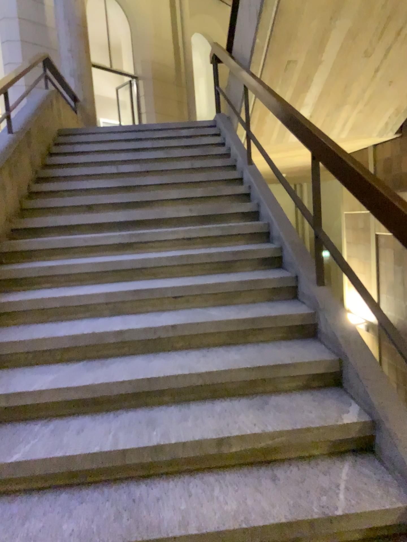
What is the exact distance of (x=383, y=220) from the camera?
1.72 metres

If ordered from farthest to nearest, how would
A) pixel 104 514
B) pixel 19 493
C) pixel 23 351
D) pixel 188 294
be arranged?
pixel 188 294
pixel 23 351
pixel 19 493
pixel 104 514

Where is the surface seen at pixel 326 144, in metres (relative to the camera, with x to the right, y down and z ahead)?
(0.60, -0.59, 2.22)

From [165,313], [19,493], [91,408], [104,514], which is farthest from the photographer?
[165,313]

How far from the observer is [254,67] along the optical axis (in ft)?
15.3

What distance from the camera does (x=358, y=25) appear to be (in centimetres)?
425

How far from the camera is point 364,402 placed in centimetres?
192

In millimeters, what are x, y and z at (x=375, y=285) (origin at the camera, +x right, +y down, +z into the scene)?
(726, 87, 1912)

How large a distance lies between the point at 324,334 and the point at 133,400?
3.38 feet

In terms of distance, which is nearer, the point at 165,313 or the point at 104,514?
the point at 104,514

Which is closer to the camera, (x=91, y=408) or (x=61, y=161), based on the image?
(x=91, y=408)

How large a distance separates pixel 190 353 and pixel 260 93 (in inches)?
73.0

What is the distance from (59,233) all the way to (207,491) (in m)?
2.30

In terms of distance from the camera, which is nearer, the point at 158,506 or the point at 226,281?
the point at 158,506

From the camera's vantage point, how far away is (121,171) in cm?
440

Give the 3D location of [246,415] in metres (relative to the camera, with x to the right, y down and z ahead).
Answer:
(0.18, 0.64, 1.94)

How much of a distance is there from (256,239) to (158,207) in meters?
0.90

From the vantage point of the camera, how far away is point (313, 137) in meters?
2.37

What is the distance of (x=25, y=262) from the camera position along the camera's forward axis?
3.03 meters

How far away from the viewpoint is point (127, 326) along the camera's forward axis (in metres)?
2.47

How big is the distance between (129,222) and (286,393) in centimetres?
194

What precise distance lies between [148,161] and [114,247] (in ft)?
5.65

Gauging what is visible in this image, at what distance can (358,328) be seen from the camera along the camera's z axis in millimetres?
2096
